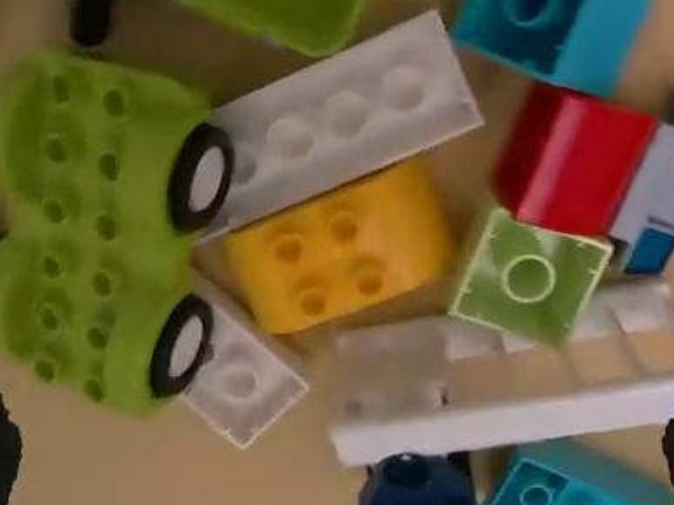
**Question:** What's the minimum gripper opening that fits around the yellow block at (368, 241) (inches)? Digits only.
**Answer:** 1.3

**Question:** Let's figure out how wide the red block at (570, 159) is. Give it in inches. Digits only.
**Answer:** 1.2

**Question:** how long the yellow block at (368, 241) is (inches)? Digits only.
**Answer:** 2.3

